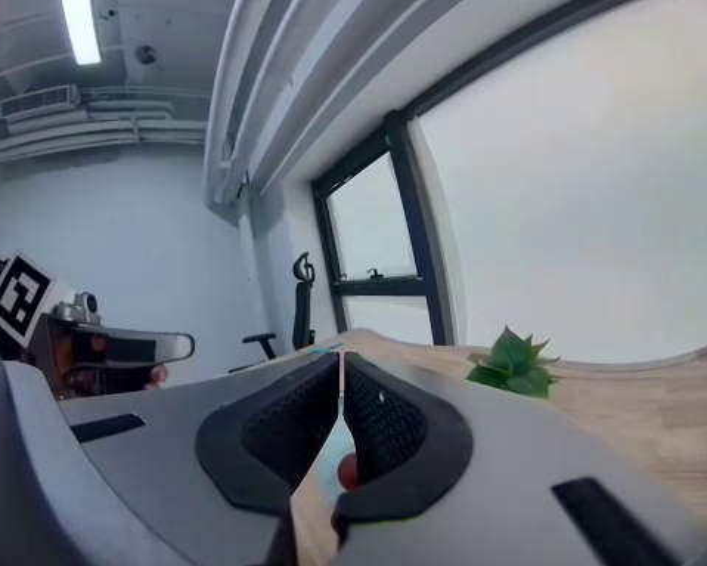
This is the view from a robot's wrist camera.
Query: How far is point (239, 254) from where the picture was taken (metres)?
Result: 2.21
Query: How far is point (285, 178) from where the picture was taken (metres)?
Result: 1.49
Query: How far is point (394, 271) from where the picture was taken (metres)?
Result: 1.32
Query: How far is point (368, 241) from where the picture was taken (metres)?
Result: 1.43
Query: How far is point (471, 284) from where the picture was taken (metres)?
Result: 0.97
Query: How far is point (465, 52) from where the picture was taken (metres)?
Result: 0.54
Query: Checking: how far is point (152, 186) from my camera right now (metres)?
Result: 1.67
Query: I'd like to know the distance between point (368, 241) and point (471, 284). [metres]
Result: 0.70
